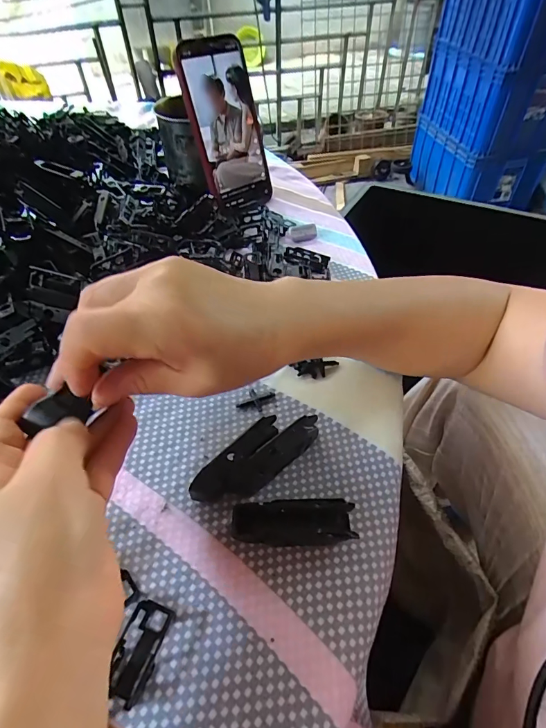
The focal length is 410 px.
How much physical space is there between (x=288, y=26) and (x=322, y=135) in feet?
1.89

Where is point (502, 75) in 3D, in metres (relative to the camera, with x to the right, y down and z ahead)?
(0.922, -1.159, 1.633)

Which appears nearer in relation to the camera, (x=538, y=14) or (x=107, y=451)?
(x=107, y=451)

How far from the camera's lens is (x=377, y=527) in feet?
0.75

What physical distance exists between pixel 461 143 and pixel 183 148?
1.94 meters

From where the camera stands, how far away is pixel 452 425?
1.338 feet

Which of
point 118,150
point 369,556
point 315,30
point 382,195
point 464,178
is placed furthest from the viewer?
point 315,30

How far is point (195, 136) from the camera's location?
42.9 centimetres

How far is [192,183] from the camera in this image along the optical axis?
1.563 ft

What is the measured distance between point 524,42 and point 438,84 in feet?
1.16

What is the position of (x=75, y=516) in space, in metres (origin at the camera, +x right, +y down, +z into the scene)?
(-0.070, 0.054, 0.145)

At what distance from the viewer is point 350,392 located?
0.29m

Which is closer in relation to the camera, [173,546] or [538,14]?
[173,546]

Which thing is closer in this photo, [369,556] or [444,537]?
[369,556]

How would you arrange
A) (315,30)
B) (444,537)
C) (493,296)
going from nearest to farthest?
(493,296) < (444,537) < (315,30)

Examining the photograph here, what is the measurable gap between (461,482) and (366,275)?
234 mm

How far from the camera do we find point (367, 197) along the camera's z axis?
854mm

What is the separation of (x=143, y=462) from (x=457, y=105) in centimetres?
232.9

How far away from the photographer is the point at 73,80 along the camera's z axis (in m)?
2.12

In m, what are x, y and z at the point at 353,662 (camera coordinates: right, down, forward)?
(0.038, 0.139, 0.190)

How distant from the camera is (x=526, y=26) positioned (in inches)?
64.66

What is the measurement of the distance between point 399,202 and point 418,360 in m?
0.66

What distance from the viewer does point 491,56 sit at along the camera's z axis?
5.804 feet
